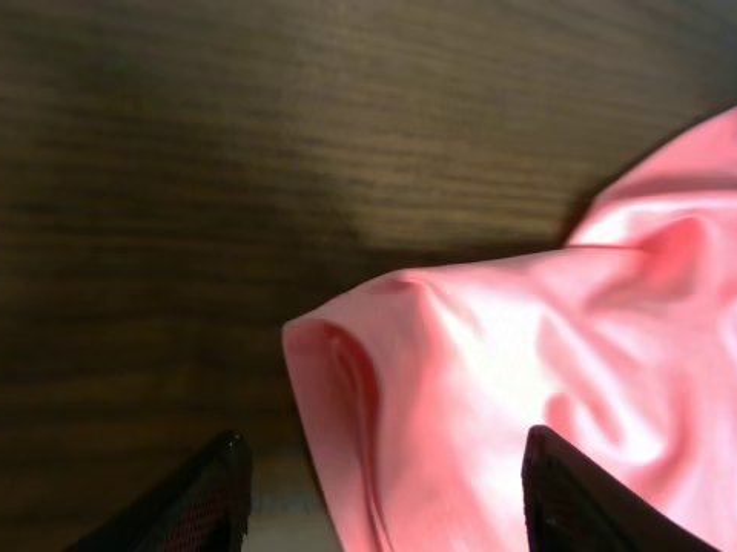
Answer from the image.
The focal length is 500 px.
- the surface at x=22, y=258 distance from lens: 11.4 centimeters.
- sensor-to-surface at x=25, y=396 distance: 10.9 centimeters.
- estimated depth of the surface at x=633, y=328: 15.1 centimeters.
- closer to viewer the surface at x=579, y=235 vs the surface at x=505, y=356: The surface at x=505, y=356.
